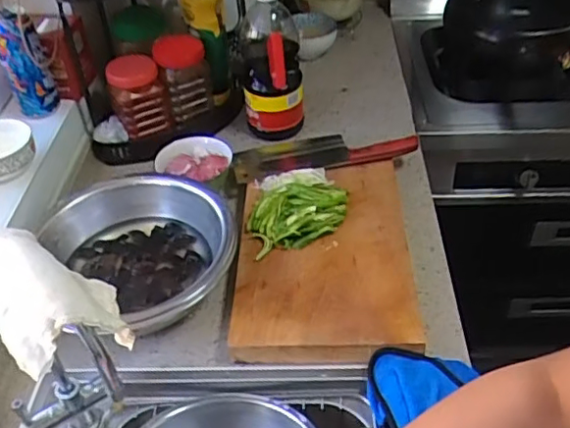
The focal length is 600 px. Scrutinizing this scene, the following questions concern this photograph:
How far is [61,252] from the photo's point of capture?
2.826ft

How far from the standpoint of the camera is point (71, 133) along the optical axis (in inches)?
39.90

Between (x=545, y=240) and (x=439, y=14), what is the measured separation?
22.73 inches

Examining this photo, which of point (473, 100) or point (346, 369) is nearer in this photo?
point (346, 369)

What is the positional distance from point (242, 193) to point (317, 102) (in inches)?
13.36

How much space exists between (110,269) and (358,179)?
39.9cm

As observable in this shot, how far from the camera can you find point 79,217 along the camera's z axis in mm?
844

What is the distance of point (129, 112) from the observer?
102.5 cm

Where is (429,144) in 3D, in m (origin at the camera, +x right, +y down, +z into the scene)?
(0.273, -0.131, 1.124)

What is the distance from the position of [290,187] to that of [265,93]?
0.213 m

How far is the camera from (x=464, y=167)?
117.9 cm

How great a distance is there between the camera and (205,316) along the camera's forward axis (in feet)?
2.687

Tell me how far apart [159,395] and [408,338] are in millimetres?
313

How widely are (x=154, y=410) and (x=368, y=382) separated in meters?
0.264

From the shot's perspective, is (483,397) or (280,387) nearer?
(483,397)

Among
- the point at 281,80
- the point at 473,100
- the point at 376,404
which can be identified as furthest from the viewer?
the point at 473,100

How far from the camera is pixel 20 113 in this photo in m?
0.965

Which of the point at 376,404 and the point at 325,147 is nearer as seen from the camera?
the point at 376,404

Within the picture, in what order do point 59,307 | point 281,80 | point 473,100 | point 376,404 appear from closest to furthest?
point 59,307, point 376,404, point 281,80, point 473,100

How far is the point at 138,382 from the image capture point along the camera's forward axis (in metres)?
0.743

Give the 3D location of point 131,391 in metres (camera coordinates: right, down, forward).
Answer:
(-0.186, 0.216, 0.738)

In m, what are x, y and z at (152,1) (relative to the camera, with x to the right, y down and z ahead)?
(-0.243, -0.390, 1.110)

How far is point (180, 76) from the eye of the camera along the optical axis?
3.257 feet
